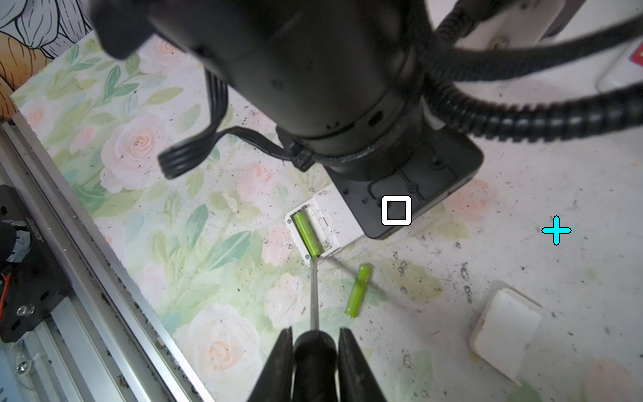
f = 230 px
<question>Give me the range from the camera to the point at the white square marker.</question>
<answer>11.9 centimetres</answer>
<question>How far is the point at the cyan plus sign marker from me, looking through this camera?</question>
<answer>19.8 centimetres</answer>
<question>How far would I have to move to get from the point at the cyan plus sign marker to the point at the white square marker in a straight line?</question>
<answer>18.8 centimetres</answer>
